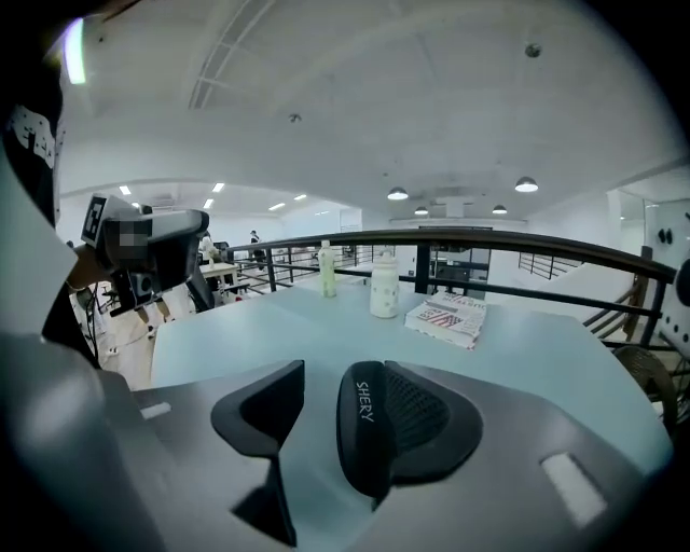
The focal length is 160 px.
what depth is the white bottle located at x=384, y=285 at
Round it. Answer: 17 inches
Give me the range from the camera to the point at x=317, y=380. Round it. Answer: 10 inches
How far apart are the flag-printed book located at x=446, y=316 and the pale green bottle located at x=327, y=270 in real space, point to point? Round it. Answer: 17 inches
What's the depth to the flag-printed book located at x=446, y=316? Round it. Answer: 14 inches
